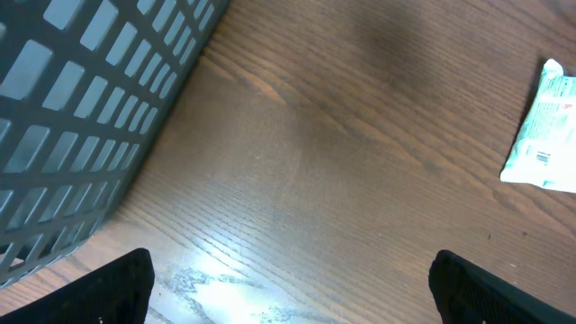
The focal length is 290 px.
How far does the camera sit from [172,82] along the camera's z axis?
27.0 cm

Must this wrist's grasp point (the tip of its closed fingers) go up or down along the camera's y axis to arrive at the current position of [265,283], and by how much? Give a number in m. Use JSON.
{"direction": "down", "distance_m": 0.093}

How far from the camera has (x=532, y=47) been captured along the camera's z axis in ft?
1.056

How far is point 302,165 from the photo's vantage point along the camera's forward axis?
0.313 meters

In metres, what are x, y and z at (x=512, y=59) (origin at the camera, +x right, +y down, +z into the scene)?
(0.247, -0.114, 0.321)

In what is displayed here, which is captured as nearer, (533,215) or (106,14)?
(106,14)

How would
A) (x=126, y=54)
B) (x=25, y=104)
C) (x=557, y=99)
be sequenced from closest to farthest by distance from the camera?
1. (x=25, y=104)
2. (x=126, y=54)
3. (x=557, y=99)

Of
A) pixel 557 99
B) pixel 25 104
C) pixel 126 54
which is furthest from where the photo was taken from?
pixel 557 99

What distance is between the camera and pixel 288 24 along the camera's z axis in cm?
32.1

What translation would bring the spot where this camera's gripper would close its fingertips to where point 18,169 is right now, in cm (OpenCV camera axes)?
(-13.5, -3.0, 4.9)

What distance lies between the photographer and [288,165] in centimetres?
31.3

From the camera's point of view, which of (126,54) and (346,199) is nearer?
(126,54)

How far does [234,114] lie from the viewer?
1.034 ft

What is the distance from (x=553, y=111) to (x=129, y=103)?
0.404 metres

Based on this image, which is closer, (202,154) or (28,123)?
(28,123)

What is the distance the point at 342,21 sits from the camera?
12.66 inches

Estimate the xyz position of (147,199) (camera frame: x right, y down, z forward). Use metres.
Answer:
(-0.152, 0.039, 0.310)

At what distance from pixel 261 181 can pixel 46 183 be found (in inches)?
7.15

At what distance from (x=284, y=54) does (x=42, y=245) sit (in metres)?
0.268

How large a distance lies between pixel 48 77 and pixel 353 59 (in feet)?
0.884

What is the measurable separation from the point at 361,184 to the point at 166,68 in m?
0.217

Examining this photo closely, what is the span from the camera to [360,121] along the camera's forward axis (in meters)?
0.316

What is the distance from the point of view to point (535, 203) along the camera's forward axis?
313 millimetres

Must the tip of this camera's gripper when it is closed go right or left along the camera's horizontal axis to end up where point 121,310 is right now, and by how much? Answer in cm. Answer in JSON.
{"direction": "left", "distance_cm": 4.8}

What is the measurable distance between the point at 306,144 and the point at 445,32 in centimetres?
19.9

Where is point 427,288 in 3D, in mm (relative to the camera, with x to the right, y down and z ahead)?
(146, 133, 307)

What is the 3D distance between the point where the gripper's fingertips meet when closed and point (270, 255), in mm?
223
